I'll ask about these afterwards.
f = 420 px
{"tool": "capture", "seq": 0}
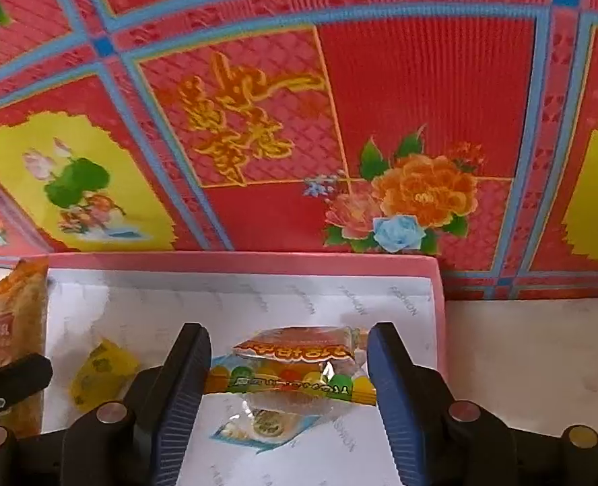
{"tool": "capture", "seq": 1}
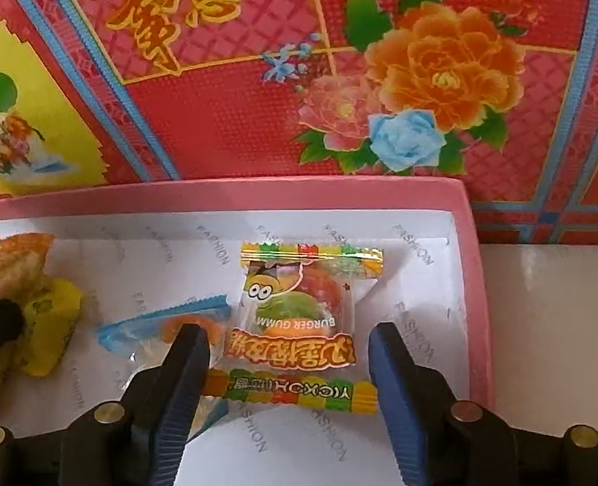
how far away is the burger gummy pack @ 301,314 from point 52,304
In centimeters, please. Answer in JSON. {"value_cm": 11.3}
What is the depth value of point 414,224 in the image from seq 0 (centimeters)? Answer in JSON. {"value_cm": 17.2}
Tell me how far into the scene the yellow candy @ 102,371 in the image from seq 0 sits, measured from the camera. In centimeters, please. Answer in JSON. {"value_cm": 20.1}
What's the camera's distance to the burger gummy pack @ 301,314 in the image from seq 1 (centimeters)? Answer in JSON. {"value_cm": 12.0}
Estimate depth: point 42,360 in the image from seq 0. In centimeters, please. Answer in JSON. {"value_cm": 16.9}
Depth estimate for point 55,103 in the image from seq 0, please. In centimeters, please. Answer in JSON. {"value_cm": 14.8}
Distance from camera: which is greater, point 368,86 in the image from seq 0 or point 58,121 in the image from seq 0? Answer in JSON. {"value": "point 58,121 in the image from seq 0"}
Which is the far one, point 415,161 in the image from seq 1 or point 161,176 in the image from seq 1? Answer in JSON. {"value": "point 161,176 in the image from seq 1"}
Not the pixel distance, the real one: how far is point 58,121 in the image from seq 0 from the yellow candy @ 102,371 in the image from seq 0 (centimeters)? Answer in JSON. {"value_cm": 13.2}
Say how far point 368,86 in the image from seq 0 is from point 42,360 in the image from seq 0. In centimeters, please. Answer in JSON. {"value_cm": 18.9}
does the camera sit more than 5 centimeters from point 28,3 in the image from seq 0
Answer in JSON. {"value": true}
